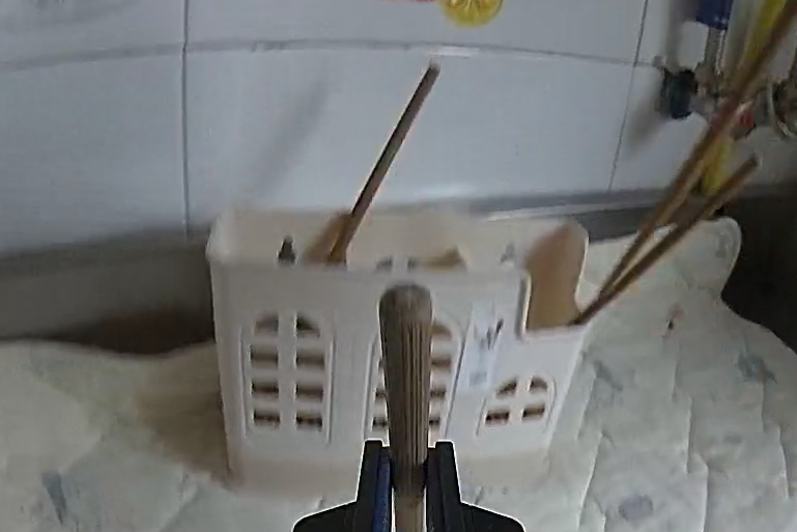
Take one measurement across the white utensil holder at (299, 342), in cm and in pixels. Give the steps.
Real size ≈ 18.5 cm
Opposite edges: (218, 351), (580, 353)
Apparent size = sqrt((580 - 218)^2 + (353 - 351)^2) = 362 px
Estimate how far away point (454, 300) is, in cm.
29.4
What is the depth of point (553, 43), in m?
0.41
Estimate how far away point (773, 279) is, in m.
0.65
